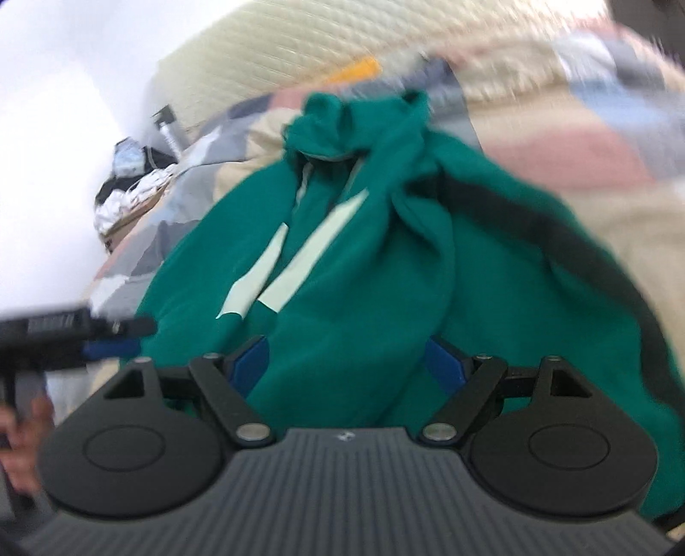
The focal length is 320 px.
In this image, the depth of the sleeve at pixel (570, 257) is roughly 193 millimetres.
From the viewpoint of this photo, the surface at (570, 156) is 344 millimetres away.
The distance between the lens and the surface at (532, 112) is 474 millimetres.
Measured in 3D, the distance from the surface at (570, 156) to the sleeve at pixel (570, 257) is 254 millimetres.
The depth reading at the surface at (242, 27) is 858 millimetres.
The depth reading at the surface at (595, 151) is 333 millimetres.
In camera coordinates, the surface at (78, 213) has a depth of 1053 millimetres.
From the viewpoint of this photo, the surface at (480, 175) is 278 millimetres away.
